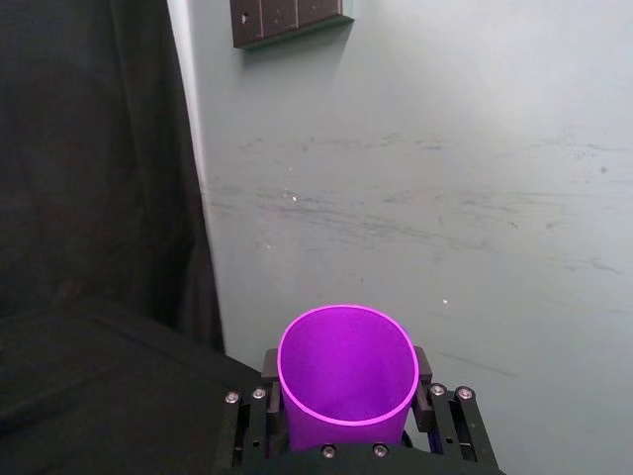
Taking 78 cm as the threshold, is the point at (515, 64) beyond it from the camera? (yes/no) no
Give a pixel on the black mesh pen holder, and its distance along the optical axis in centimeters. can't see any black mesh pen holder
the purple cup or the point at (217, 348) nearer to camera purple cup
Find the depth of the point at (159, 184). (in centimeters) Roughly is fine. Digits only. 90
